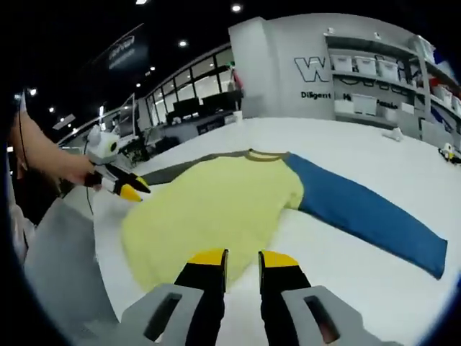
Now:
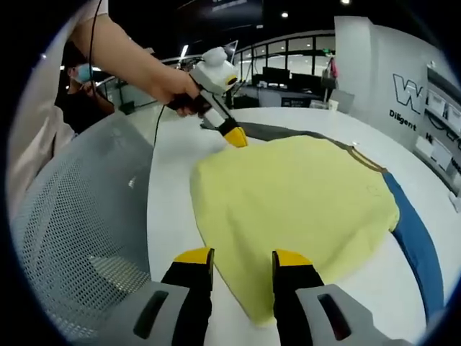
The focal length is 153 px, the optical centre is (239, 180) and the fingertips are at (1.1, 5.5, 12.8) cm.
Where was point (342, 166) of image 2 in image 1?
[241, 172]
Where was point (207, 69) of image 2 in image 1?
[93, 147]
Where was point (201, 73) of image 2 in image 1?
[90, 152]
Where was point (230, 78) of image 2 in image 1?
[110, 145]
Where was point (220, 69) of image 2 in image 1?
[100, 144]
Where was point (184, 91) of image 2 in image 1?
[87, 171]
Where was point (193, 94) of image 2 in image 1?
[92, 171]
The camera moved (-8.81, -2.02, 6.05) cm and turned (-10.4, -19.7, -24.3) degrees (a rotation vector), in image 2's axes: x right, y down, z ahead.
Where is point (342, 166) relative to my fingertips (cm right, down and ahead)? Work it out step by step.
Match in image 1: (241, 172)
Lens distortion: too large to triangulate
Depth ~ 26.8 cm
Right of the camera ~ 21.7 cm
Down from the camera ~ -3.0 cm
Offset = (right, down, depth) - fingertips = (21.7, -3.0, 26.8) - (1.1, 5.5, 12.8) = (20.6, -8.5, 14.0) cm
Between the fingers? no
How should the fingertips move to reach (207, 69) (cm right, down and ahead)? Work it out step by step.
Match in image 1: (93, 147)
Lens distortion: too large to triangulate
Depth ~ 20.6 cm
Right of the camera ~ -5.3 cm
Down from the camera ~ -18.9 cm
Offset = (right, down, depth) - fingertips = (-5.3, -18.9, 20.6) - (1.1, 5.5, 12.8) = (-6.4, -24.4, 7.8) cm
Between the fingers? no
